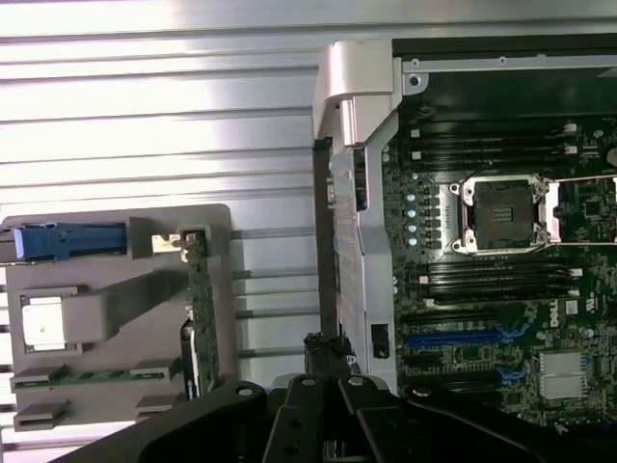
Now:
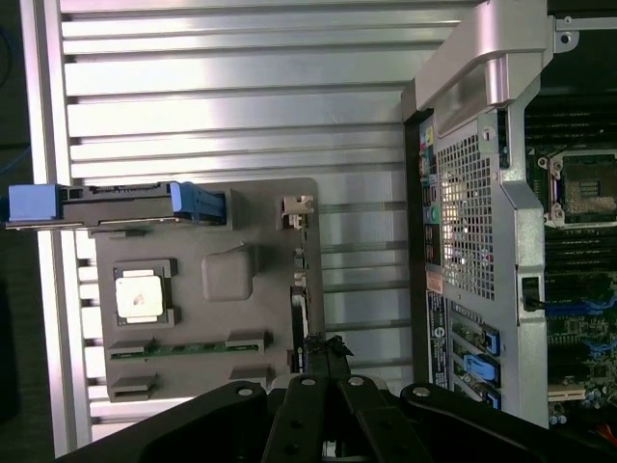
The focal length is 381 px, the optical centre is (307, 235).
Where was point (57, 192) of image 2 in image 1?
out of view
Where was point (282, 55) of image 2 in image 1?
[194, 80]
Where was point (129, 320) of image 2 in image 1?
[37, 348]
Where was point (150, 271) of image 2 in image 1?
[58, 298]
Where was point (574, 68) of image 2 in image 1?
[462, 99]
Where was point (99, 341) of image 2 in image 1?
[11, 368]
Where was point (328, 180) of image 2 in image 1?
[243, 206]
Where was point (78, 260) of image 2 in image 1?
out of view
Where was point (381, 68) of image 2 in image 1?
[293, 92]
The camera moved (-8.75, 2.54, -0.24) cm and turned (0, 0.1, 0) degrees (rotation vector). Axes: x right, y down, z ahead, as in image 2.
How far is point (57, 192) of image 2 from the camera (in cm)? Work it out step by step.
In image 1: out of view, so can't triangulate
Depth by eye ~ 21.6 cm
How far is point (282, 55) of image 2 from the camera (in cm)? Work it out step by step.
In image 1: (194, 80)
Lens distortion: small
Corrected for the turn = (194, 80) rotated by (0, -0.1, 0) degrees = (193, 80)
Shift in x = 193 - 282 = -89 px
Pixels from centre = 193 - 307 = -114 px
Depth = (focal length * move right - pixels from centre * move ahead) / shift = (381 * (-8.75) - (-114) * (-0.24)) / (-89) = (-3333.75 - 27.36) / (-89) = -3361.11 / (-89) = 37.8 cm
